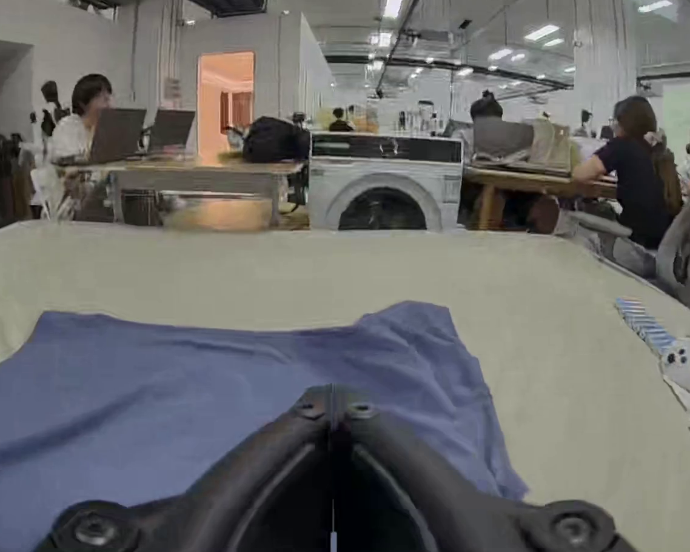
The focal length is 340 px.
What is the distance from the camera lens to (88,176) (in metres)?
1.470

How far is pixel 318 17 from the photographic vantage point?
5804 mm

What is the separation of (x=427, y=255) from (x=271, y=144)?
703 mm

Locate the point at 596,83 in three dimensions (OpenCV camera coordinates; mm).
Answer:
(4384, -3127, 4246)

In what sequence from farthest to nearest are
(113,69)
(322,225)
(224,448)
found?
(113,69), (322,225), (224,448)

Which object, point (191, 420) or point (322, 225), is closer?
point (191, 420)

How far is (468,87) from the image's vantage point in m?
6.598

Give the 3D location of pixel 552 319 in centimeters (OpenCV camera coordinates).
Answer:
(34.5, 8.0, 50.9)

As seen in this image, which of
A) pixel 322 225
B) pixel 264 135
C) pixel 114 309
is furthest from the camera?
pixel 322 225

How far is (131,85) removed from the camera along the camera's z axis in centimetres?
453.8

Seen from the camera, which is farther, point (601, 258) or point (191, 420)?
point (601, 258)

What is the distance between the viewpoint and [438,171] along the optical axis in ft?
4.002

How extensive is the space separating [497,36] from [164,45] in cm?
707.3

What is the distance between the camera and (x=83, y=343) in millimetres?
377

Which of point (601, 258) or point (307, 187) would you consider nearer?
point (601, 258)

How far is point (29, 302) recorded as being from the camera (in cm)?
44.2

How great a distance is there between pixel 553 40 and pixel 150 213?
7.780 m

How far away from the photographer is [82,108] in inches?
50.68

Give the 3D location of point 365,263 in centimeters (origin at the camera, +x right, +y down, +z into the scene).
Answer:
(4.5, -2.6, 73.6)

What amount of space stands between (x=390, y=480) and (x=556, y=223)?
1968mm

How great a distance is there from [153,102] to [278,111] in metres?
2.235

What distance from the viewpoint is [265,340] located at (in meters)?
0.423

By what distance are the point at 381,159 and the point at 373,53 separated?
6.834 metres
